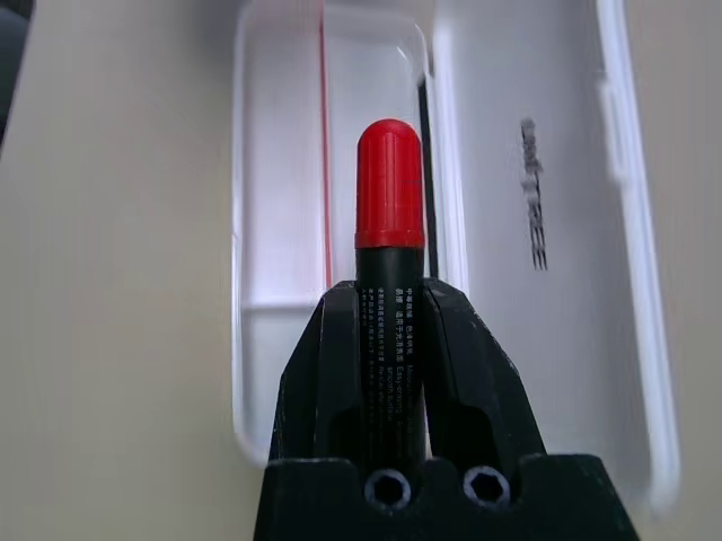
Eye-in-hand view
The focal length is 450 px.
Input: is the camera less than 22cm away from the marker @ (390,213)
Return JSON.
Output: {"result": true}
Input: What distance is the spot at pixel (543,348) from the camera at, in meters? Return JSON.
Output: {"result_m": 0.149}
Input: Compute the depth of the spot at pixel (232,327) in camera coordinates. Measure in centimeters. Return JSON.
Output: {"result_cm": 18.2}
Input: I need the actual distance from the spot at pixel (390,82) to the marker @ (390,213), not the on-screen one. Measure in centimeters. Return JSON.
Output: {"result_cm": 12.4}
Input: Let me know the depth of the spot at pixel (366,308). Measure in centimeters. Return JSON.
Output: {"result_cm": 11.0}
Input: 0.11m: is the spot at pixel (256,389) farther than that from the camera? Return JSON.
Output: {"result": true}
